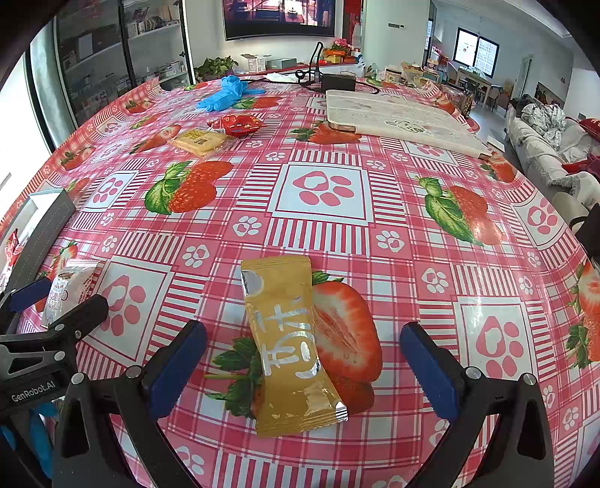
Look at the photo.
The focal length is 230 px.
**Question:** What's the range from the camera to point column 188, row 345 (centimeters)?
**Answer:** 8.4 cm

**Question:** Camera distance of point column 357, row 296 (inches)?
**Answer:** 4.8 in

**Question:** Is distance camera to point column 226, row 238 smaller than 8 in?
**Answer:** yes

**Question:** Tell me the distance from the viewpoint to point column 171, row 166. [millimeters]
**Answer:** 208 mm

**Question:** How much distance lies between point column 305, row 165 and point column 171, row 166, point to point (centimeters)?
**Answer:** 14.5 cm

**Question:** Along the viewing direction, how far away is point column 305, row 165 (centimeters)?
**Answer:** 19.4 cm

